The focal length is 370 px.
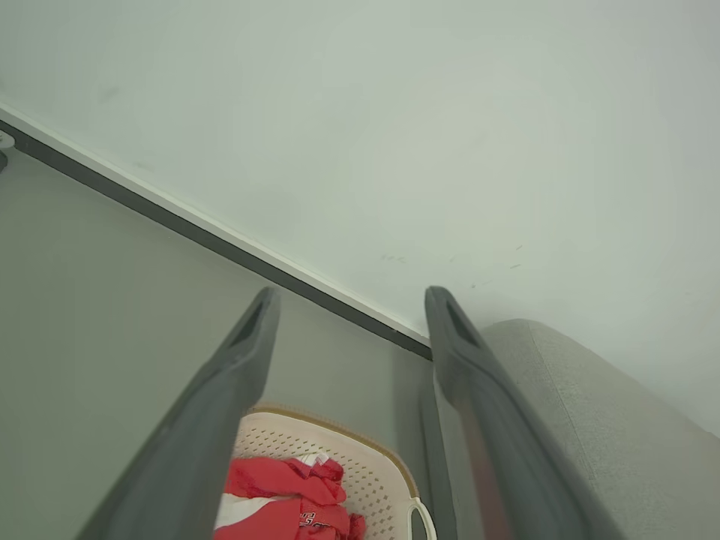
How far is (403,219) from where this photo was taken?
27.67 inches

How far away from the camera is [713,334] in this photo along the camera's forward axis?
2.929 feet

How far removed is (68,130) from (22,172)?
10.7cm

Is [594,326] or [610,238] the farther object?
[594,326]

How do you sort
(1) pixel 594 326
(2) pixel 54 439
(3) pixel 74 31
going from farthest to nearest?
1. (1) pixel 594 326
2. (3) pixel 74 31
3. (2) pixel 54 439

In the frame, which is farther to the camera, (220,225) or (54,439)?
(220,225)

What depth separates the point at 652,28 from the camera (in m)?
0.517

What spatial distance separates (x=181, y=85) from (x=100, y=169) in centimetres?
22.3

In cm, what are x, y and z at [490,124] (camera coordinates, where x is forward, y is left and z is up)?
(60.2, -21.4, 23.8)

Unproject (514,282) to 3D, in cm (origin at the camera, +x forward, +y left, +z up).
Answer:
(79.4, -33.7, -2.7)

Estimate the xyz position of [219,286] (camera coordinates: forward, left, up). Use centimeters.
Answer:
(69.9, 27.3, -3.3)

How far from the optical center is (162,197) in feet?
2.175

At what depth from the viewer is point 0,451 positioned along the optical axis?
0.352 meters

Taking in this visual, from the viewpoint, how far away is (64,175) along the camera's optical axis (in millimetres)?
633

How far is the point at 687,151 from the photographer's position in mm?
622

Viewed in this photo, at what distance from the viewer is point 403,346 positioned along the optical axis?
2.942 ft

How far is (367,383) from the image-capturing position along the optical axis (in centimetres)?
76.7

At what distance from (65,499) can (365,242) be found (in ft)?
1.924

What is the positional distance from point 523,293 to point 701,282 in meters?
0.395

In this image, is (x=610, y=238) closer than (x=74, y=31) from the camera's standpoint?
No

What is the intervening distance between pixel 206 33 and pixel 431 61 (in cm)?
33.2

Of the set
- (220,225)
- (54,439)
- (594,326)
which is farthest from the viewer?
(594,326)

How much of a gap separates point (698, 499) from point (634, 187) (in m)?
0.521
